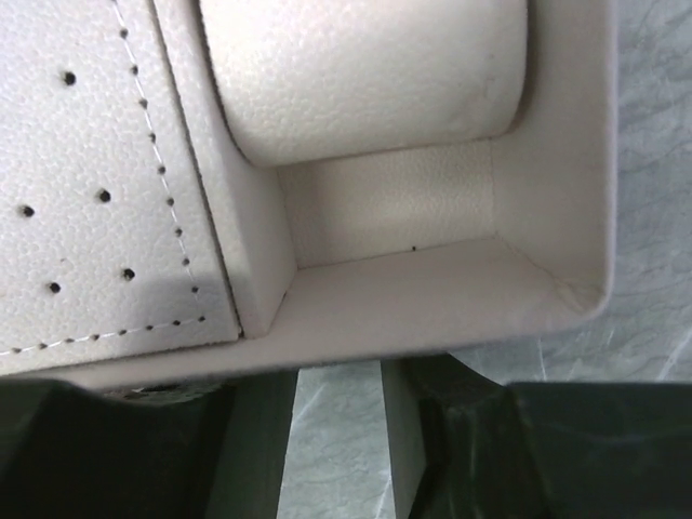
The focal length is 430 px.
What's the camera depth reading for the spot at pixel (285, 394)?
A. 116 mm
B. 56 mm
C. 27 mm
D. 241 mm
A
What's the camera depth reading for the spot at pixel (372, 449)?
A. 170 mm
B. 288 mm
A
What's the camera depth reading for the spot at pixel (76, 185)?
A. 61 mm
B. 131 mm
C. 28 mm
A
What's the camera depth reading for the spot at pixel (306, 496)?
A. 304 mm
B. 178 mm
C. 104 mm
D. 61 mm
B
What's the camera depth reading for the spot at pixel (567, 214)?
A. 62 mm
B. 146 mm
C. 95 mm
A
What's the camera depth reading for the spot at pixel (218, 115)?
A. 42 mm
B. 61 mm
B
